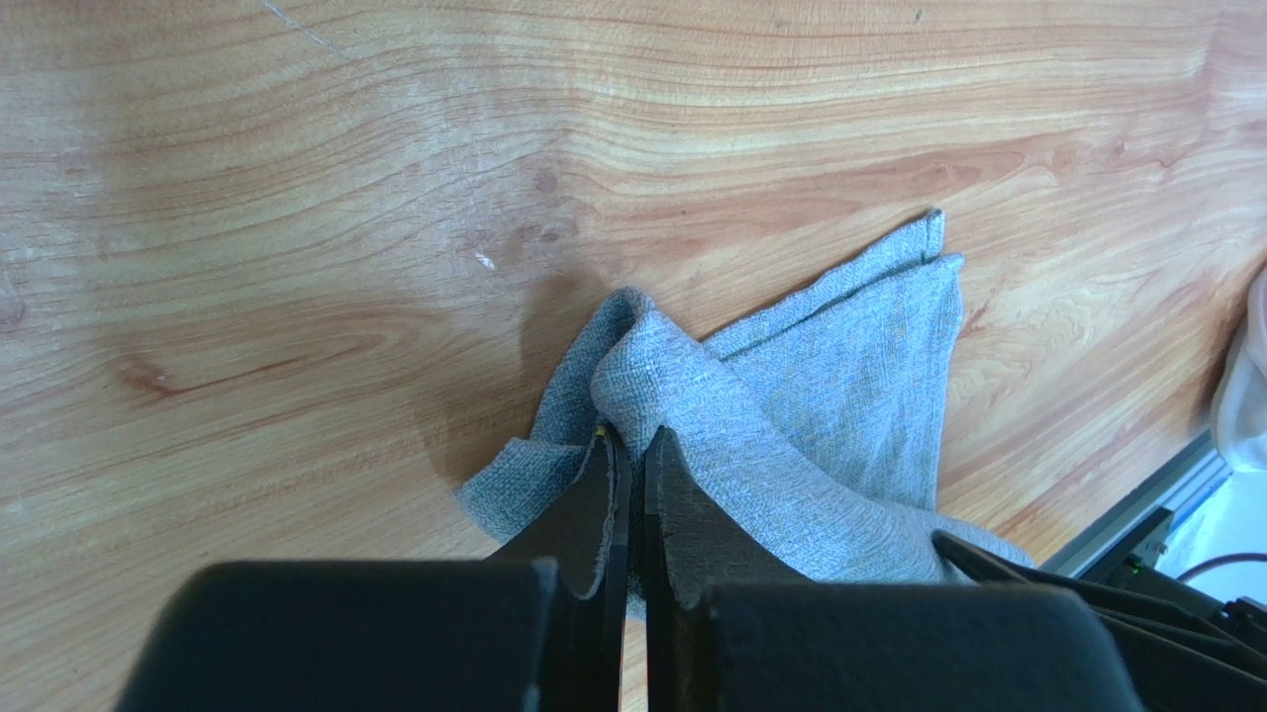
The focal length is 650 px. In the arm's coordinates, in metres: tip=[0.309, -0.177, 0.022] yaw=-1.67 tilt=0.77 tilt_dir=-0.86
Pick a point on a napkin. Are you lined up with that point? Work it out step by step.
Napkin: pixel (832, 387)
Going straight down, the gripper lands at: (602, 418)
Offset right in the image ~ 0.083 m
Offset up in the image ~ -0.008 m, ignoring height (the point only appears above the landing spot because of the viewpoint)
Image right, in the arm's axes = (cos(yaw), sin(yaw)) = (cos(-1.67), sin(-1.67)) = (-0.099, -0.995)
Image up, in the arm's axes = (-sin(yaw), cos(yaw)) = (0.995, -0.099)
Move = offset right * image right + offset up * image up = 0.083 * (-0.099, -0.995) + (-0.008) * (0.995, -0.099) = (-0.016, -0.082) m
Target = tip + move = (0.309, -0.177) + (-0.016, -0.082) = (0.293, -0.259) m
Distance to move = sqrt((-0.016)**2 + (-0.082)**2) = 0.084 m
Lined up (within 0.02 m)? 0.084 >= 0.02, so no
